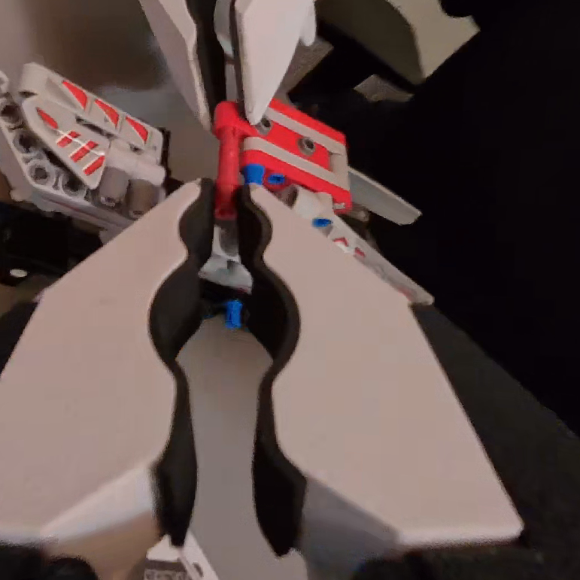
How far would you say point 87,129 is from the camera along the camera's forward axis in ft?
0.451

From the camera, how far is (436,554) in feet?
0.219

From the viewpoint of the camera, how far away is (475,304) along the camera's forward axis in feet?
1.213

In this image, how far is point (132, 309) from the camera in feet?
0.306

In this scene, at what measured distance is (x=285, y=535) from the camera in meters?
0.078

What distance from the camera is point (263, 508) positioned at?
0.084 m

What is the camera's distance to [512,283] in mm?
349

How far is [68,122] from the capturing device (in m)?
0.133
